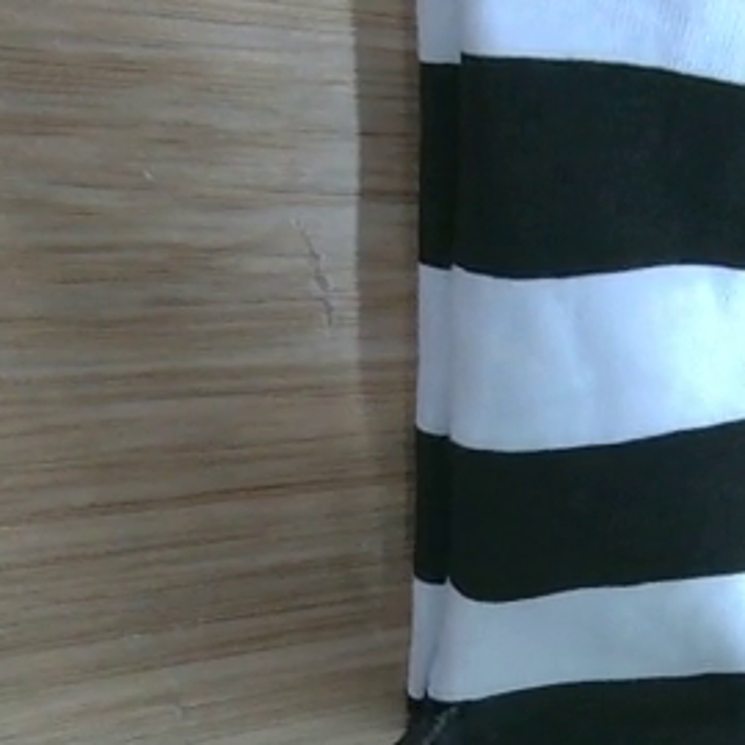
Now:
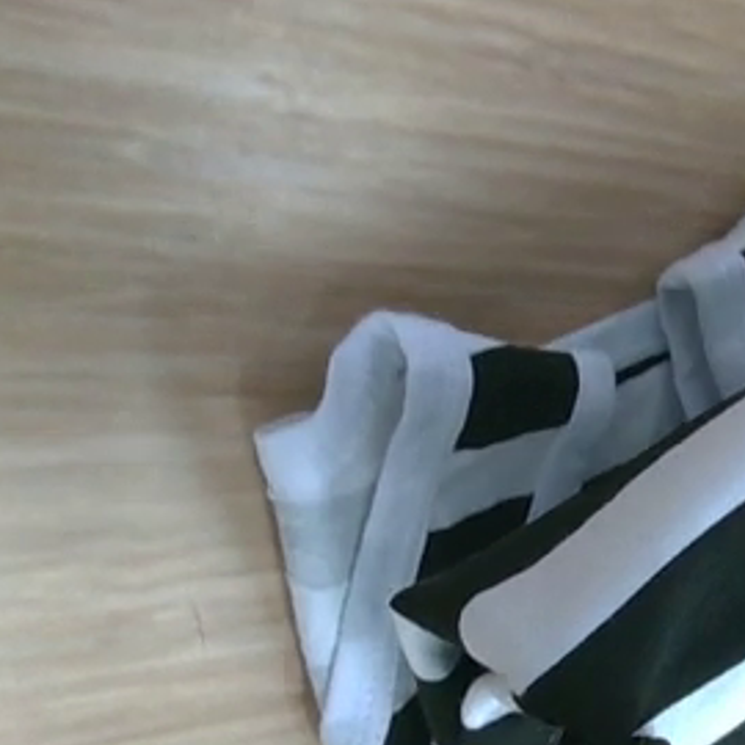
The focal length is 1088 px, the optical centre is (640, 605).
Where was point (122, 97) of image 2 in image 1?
out of view
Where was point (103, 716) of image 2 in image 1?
[175, 448]
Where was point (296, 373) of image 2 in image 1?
out of view
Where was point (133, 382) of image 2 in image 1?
out of view
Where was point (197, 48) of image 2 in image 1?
out of view
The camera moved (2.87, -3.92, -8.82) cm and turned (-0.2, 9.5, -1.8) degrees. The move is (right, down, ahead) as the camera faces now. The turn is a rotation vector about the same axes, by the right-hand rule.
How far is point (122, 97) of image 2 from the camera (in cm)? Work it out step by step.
Match in image 1: out of view, so can't triangulate
Depth by eye: about 14.9 cm
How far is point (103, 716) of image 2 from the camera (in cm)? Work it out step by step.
Match in image 1: (175, 448)
Lens distortion: small
Corrected for the turn = (175, 448) rotated by (0.2, -9.5, 1.8) degrees = (-51, 411)
Disparity in y = 411 - 716 = -305 px
Pixels from centre = 411 - 605 = -194 px
Depth = (focal length * move down - pixels from centre * move ahead) / disparity = (1088 * (-3.92) - (-194) * (-8.82)) / (-305) = (-4264.96 - 1711.08) / (-305) = -5976.04 / (-305) = 19.6 cm
